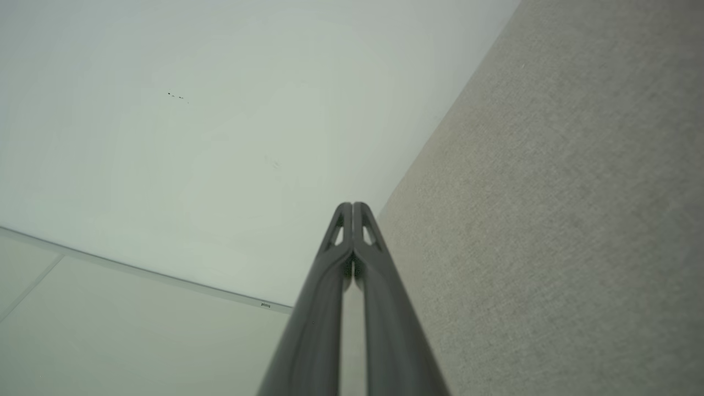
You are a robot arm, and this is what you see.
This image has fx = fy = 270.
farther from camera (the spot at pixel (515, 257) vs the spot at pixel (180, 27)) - The spot at pixel (180, 27)
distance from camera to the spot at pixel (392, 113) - 0.594 m
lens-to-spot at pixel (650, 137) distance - 0.135 m
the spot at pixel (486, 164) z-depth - 0.255 m
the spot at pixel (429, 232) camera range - 0.312 m
